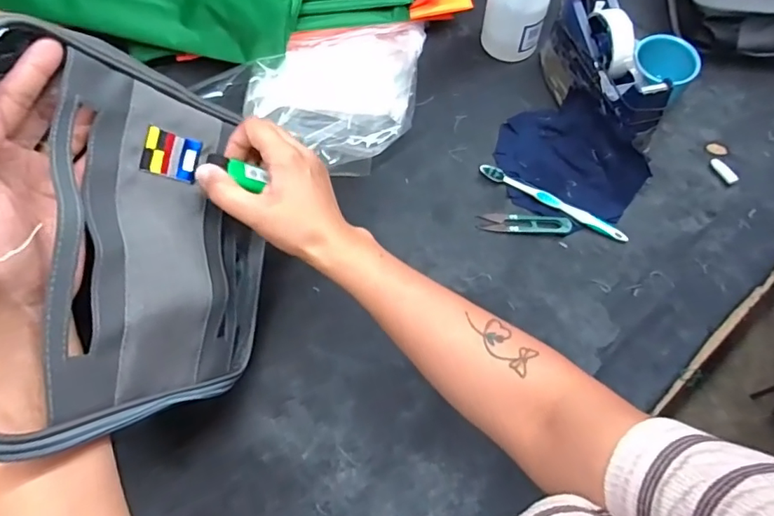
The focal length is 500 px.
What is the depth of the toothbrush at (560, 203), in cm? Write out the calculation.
Edge pixels: (479, 167), (628, 239)
Physical size across the view: about 19.0 cm
Size in pixels = sqrt((628 - 479)^2 + (239 - 167)^2) = 165 px
Depth = focal length * physical size / size in pixels = 500 * 19.0 / 165 = 57.6 cm
